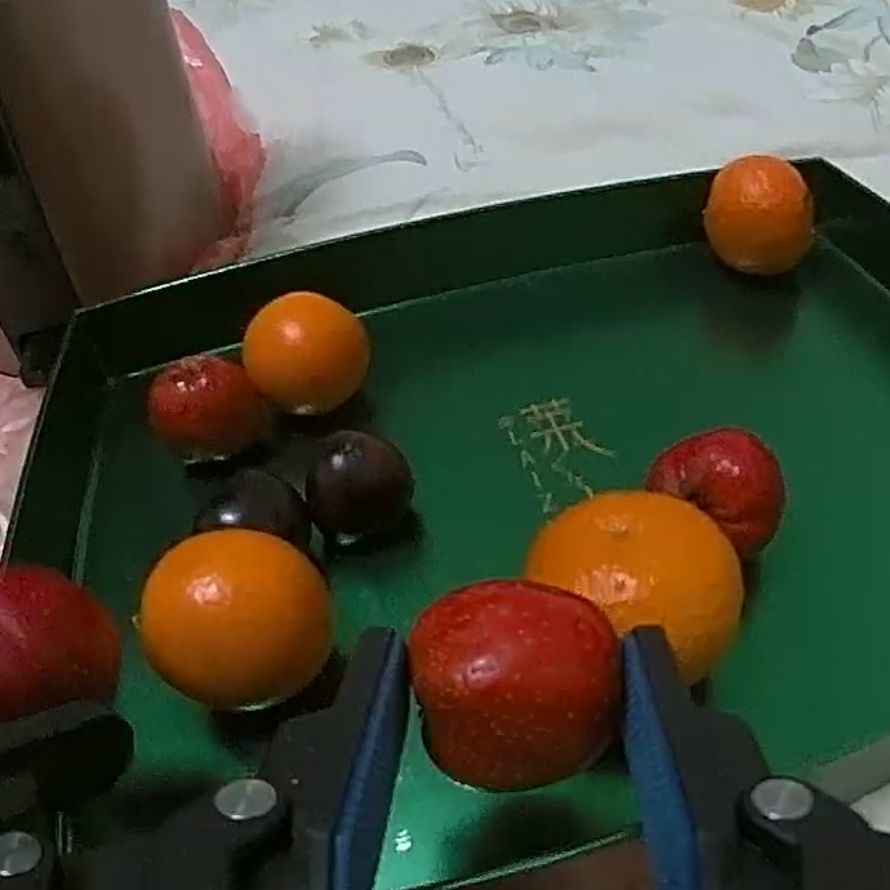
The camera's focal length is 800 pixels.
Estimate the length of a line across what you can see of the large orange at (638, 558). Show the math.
Actual span ≈ 4.2 cm
Edge pixels: (561, 510), (741, 624)
Span in the image = sqrt((741 - 561)^2 + (624 - 510)^2) = 213 px
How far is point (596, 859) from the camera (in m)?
0.11
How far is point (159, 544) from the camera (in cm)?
20.5
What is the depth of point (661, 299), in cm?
27.2
